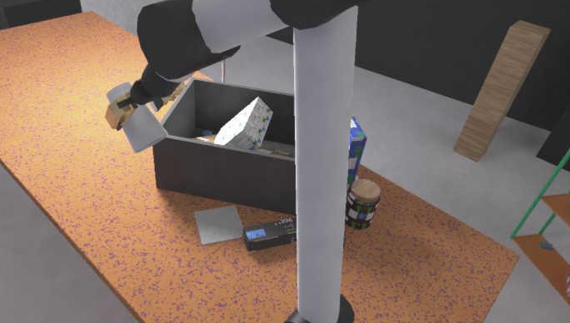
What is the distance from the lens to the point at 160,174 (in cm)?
104.0

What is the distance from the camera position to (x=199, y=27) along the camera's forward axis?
424 mm

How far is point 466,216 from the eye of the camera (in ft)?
7.78

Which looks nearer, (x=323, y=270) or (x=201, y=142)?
(x=323, y=270)

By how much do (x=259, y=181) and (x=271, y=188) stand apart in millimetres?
34

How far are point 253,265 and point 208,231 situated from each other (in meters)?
0.14

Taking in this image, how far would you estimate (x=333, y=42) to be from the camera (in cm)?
39.3

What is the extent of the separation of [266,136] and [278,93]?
155 mm

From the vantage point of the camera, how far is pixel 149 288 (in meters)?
0.84

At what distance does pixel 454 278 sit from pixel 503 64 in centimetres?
187.4

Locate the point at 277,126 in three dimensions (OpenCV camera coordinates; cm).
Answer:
(-2.3, -10.3, 125.1)

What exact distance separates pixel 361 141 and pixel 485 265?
404 mm

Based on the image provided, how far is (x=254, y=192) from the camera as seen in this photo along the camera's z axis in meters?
1.03

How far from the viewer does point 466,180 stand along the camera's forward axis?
2.63 m

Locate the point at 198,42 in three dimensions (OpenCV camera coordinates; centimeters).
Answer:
(-8.9, -12.1, 42.5)

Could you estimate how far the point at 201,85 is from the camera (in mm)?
1201

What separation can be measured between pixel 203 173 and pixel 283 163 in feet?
0.68

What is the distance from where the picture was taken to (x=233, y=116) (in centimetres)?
125.1

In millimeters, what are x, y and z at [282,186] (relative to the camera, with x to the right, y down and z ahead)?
(-8, 58, 1005)
